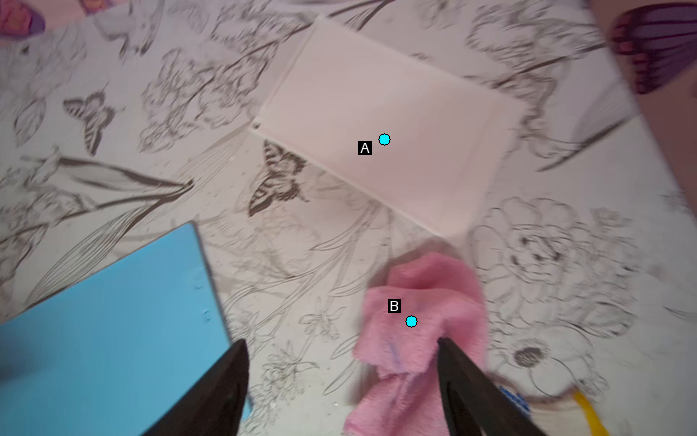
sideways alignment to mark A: right by 42 mm
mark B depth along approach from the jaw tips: 67 mm
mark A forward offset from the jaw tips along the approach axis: 203 mm
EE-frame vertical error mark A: up by 38 mm
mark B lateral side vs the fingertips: right
